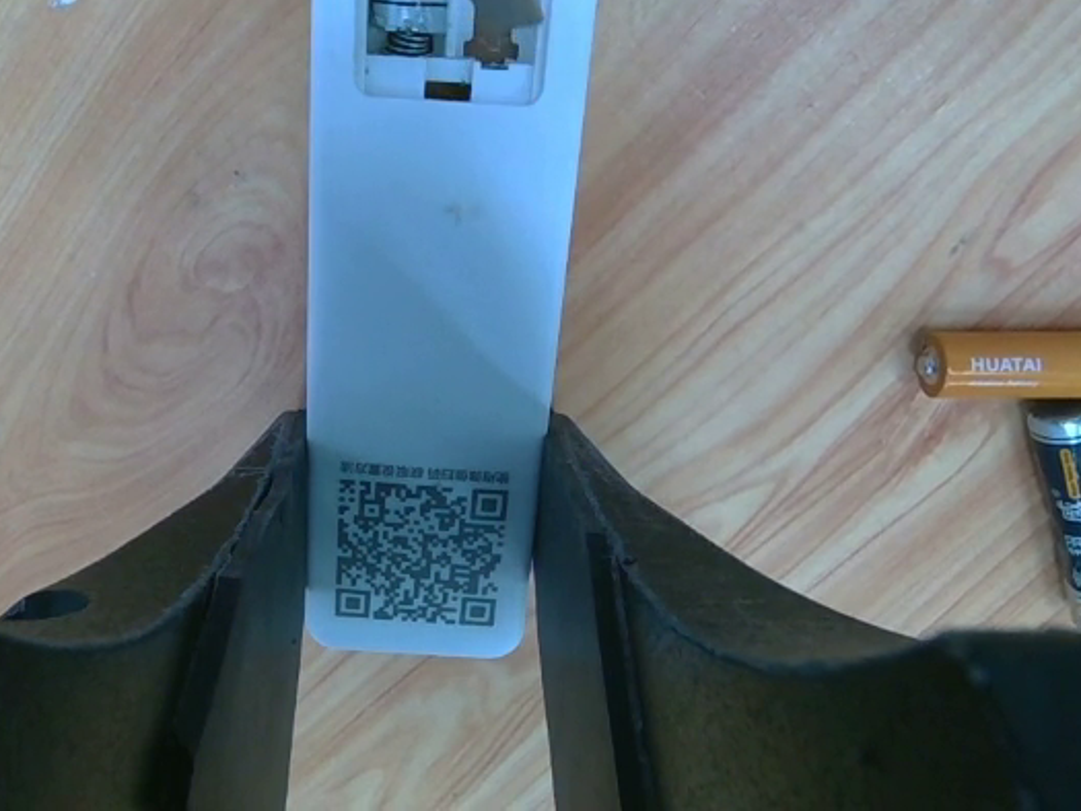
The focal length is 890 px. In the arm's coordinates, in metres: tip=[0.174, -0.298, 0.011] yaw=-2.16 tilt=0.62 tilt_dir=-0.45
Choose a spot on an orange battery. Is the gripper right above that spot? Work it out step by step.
Orange battery: pixel (972, 363)
Spot straight below the gripper: (425, 429)
Offset right in the picture ≈ 0.083 m
Offset up in the picture ≈ 0.017 m
Picture right, in the arm's axes = (cos(yaw), sin(yaw)) = (cos(-2.16), sin(-2.16)) = (-0.556, -0.831)
Picture up, in the arm's axes = (-sin(yaw), cos(yaw)) = (0.831, -0.556)
Move = offset right × picture right + offset up × picture up = 0.083 × (-0.556, -0.831) + 0.017 × (0.831, -0.556) = (-0.032, -0.078) m
Target = tip + move = (0.174, -0.298) + (-0.032, -0.078) = (0.142, -0.376) m
Length of the move = √((-0.032)² + (-0.078)²) = 0.084 m
Lined up (within 0.02 m)? 0.084 ≥ 0.02, so no
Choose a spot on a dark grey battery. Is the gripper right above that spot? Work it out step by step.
Dark grey battery: pixel (1069, 441)
Spot straight below the gripper: (425, 429)
Offset right in the picture ≈ 0.100 m
Offset up in the picture ≈ 0.005 m
Picture right, in the arm's axes = (cos(yaw), sin(yaw)) = (cos(-2.16), sin(-2.16)) = (-0.556, -0.831)
Picture up, in the arm's axes = (-sin(yaw), cos(yaw)) = (0.831, -0.556)
Move = offset right × picture right + offset up × picture up = 0.100 × (-0.556, -0.831) + 0.005 × (0.831, -0.556) = (-0.051, -0.086) m
Target = tip + move = (0.174, -0.298) + (-0.051, -0.086) = (0.123, -0.384) m
Length of the move = √((-0.051)² + (-0.086)²) = 0.100 m
Lined up (within 0.02 m)? 0.100 ≥ 0.02, so no
